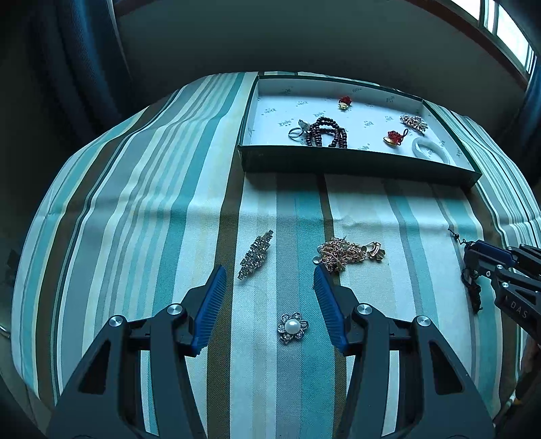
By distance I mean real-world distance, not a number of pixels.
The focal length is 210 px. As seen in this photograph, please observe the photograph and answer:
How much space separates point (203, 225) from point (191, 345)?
0.419ft

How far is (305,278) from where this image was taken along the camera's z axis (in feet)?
0.500

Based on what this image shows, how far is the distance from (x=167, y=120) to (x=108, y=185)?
0.172 metres

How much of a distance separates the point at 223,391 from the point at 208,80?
0.581 m

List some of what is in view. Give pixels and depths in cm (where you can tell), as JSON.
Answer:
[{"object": "silver ring", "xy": [296, 133]}, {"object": "tangled rose-gold chain", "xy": [345, 253]}, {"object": "pearl flower brooch", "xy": [292, 327], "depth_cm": 12.7}, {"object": "long rhinestone clip", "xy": [255, 255], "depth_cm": 15.6}]

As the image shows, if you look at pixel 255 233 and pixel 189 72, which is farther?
pixel 189 72

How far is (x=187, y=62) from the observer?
1.817 feet

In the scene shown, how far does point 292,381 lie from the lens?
0.364 feet

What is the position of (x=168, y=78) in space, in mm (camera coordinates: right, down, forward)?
(-393, -545, 596)

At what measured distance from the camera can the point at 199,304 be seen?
8.4 centimetres

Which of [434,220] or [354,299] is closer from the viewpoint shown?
[354,299]

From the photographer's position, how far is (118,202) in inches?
7.79

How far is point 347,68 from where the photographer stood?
0.558 meters

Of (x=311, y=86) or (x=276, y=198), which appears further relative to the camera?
(x=311, y=86)

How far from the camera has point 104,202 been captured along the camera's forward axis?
0.655 feet

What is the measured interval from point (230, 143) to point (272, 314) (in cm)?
20.0

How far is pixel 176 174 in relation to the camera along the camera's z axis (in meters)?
0.217

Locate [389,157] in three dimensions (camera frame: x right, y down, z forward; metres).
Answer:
(0.119, -0.061, 0.178)
